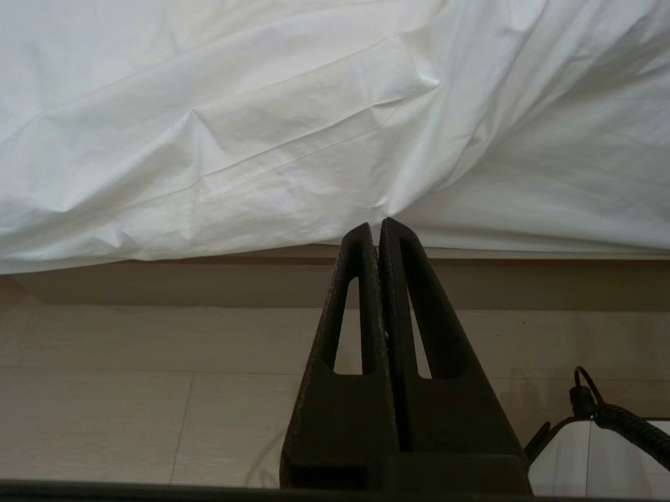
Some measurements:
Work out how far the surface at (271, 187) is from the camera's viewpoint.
About 33.7cm from the camera.

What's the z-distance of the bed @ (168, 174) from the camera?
The camera is 36.1cm from the bed @ (168, 174).

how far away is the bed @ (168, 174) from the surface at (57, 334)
70.2cm or so.

